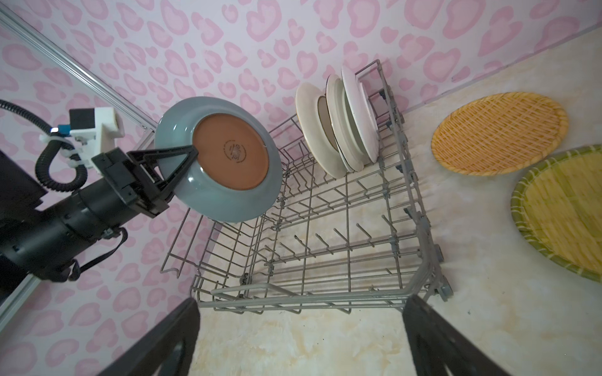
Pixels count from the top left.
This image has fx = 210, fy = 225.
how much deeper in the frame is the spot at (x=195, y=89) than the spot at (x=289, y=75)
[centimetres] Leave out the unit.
9.2
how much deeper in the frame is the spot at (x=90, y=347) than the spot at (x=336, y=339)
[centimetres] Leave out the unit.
21.0
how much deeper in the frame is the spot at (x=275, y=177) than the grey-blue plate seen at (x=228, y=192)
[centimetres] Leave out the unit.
7.6
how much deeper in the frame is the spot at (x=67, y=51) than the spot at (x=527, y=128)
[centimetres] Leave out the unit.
30.7
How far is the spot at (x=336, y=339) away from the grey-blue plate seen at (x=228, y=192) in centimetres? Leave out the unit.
30.8
